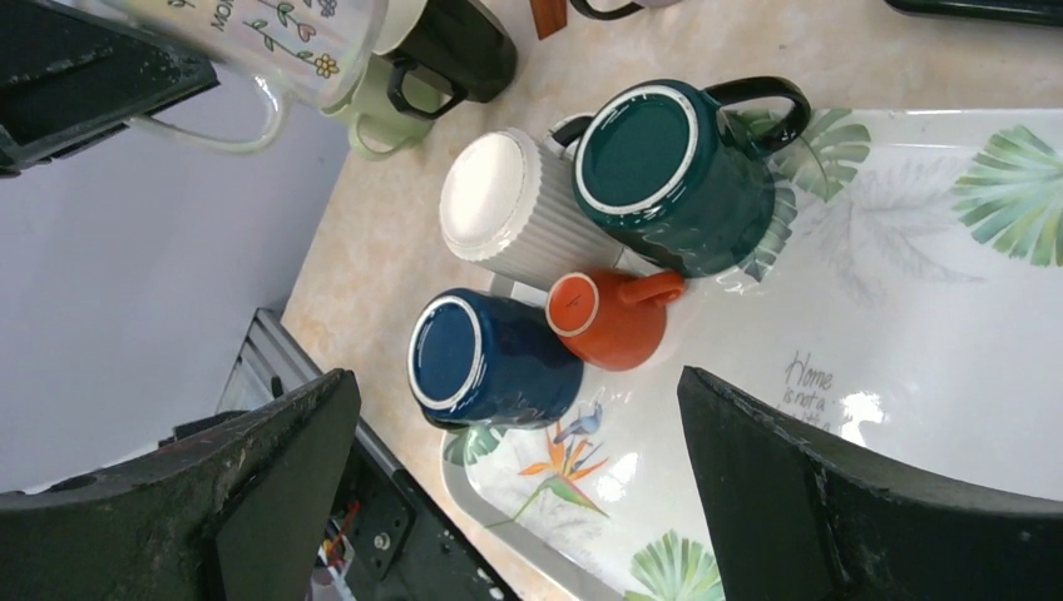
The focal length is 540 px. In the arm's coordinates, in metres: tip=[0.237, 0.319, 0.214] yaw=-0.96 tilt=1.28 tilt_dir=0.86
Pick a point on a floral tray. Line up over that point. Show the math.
Floral tray: pixel (903, 376)
Going straight down, the gripper lands at: (745, 430)
Offset right in the image: about 0.077 m
Offset up in the image: about 0.019 m
Image right, in the arm's axes = (cos(yaw), sin(yaw)) = (cos(-0.96), sin(-0.96)) = (0.574, -0.819)
Image up, in the arm's axes = (-sin(yaw), cos(yaw)) = (0.819, 0.574)
Move = offset right * image right + offset up * image up = 0.077 * (0.574, -0.819) + 0.019 * (0.819, 0.574) = (0.060, -0.052) m
New position = tip + move = (0.237, 0.319) + (0.060, -0.052) = (0.297, 0.267) m
Length of the move = sqrt(0.060^2 + (-0.052)^2) = 0.079 m
Lined up to begin with (within 0.02 m)? 0.079 >= 0.02, so no
